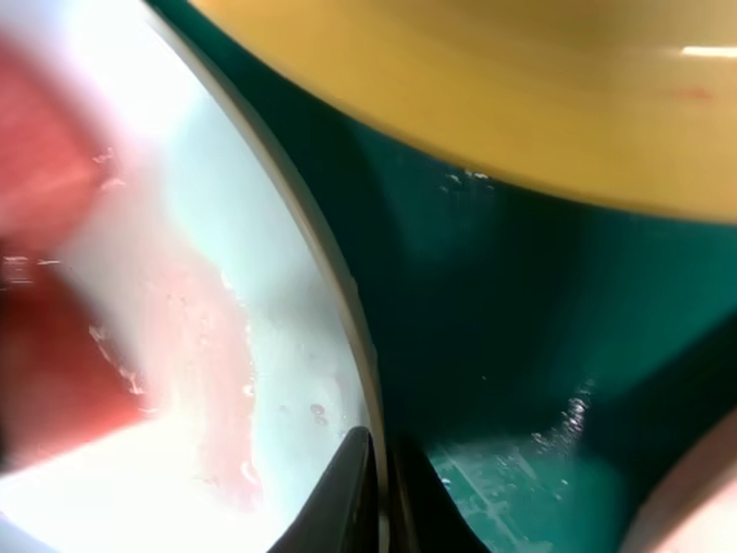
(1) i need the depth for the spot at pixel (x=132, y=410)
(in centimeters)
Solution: 12.1 centimeters
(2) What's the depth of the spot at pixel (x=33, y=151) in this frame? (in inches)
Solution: 4.1 inches
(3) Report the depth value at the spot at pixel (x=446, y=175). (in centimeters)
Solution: 8.3 centimeters
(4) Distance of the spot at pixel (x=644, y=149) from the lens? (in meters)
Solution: 0.067 meters
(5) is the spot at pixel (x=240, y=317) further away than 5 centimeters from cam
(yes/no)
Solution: yes
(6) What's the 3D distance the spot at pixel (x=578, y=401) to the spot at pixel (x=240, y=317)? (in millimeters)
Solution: 68 millimeters
